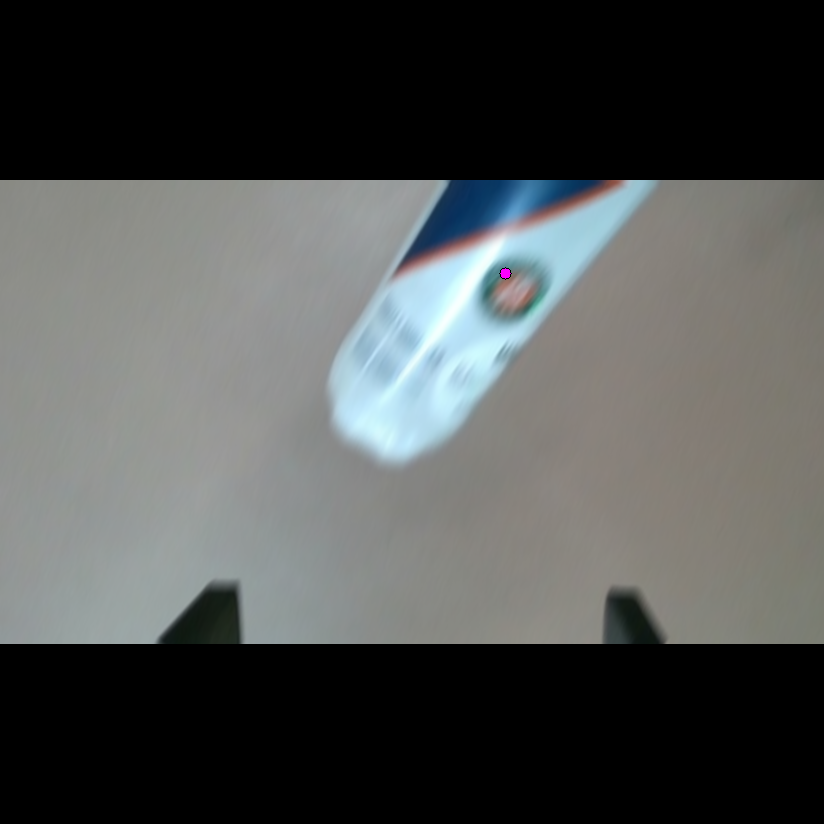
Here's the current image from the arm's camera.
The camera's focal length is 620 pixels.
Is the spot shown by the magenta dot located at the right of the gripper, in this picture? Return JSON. {"answer": true}
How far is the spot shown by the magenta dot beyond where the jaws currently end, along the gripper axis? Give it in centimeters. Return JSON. {"answer_cm": 9.2}
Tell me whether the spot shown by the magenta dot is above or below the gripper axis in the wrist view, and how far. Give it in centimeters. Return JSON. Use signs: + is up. {"up_cm": 10.2}
